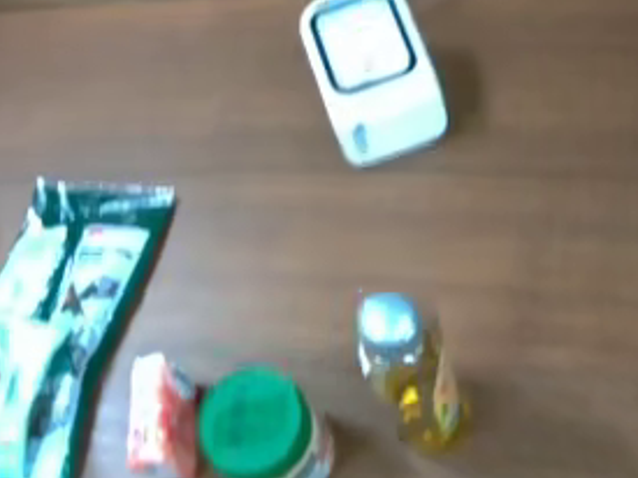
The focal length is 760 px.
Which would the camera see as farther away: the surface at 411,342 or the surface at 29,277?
surface at 29,277
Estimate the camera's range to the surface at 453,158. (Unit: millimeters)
609
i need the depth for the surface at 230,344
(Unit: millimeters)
580
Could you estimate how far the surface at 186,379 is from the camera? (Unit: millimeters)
550
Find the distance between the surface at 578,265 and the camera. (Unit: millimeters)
535
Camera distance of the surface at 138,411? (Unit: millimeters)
512
